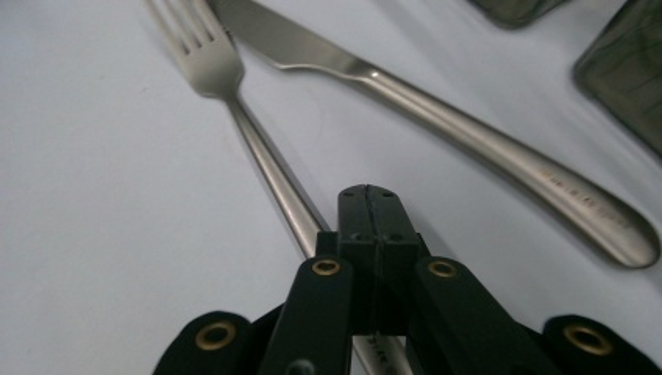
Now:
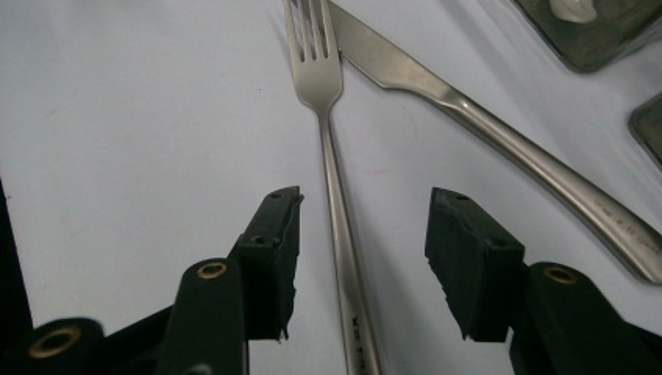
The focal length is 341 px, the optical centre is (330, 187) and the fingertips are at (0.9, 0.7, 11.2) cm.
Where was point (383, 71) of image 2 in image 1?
[278, 49]
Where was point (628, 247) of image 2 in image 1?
[589, 223]
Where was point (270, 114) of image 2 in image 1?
[157, 114]
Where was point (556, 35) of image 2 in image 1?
out of view
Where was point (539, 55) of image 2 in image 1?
[461, 15]
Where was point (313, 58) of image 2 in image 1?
[198, 46]
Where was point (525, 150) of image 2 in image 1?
[451, 119]
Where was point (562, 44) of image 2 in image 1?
[485, 0]
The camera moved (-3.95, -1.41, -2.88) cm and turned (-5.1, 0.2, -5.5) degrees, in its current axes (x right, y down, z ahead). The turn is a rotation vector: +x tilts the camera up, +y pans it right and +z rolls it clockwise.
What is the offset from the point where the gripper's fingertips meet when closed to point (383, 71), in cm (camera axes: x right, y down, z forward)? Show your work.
Match in image 1: (278, 49)
Lens distortion: small
Without the rotation = (278, 49) rotated by (5.1, -0.2, 5.5) degrees = (290, 8)
Disparity in x = 290 - 383 = -93 px
Pixels from centre = 290 - 330 = -40 px
Depth = (focal length * move right - pixels from centre * move ahead) / disparity = (341 * (-3.95) - (-40) * (-2.88)) / (-93) = (-1346.95 - 115.2) / (-93) = -1462.15 / (-93) = 15.7 cm
Right of the camera = (x - centre x) * depth / focal length = (383 - 330) * 15.7 / 341 = 2.4 cm
Down from the camera = (y - centre y) * depth / focal length = (71 - 187) * 15.7 / 341 = -5.3 cm
From the fingertips = (right, down, depth) - fingertips = (2.4, -5.3, 15.7) - (0.9, 0.7, 11.2) = (1.5, -6.0, 4.5) cm
Between the fingers? no
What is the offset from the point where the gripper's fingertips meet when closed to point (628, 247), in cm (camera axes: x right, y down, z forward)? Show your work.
Match in image 1: (589, 223)
Lens distortion: small
Without the rotation = (589, 223) rotated by (5.1, -0.2, 5.5) degrees = (582, 217)
Disparity in x = 582 - 628 = -46 px
Pixels from centre = 582 - 330 = 252 px
Depth = (focal length * move right - pixels from centre * move ahead) / disparity = (341 * (-3.95) - 252 * (-2.88)) / (-46) = (-1346.95 - (-725.76)) / (-46) = -621.19 / (-46) = 13.5 cm
Right of the camera = (x - centre x) * depth / focal length = (628 - 330) * 13.5 / 341 = 11.8 cm
Down from the camera = (y - centre y) * depth / focal length = (247 - 187) * 13.5 / 341 = 2.4 cm
From the fingertips = (right, down, depth) - fingertips = (11.8, 2.4, 13.5) - (0.9, 0.7, 11.2) = (10.9, 1.7, 2.3) cm
Between the fingers? no
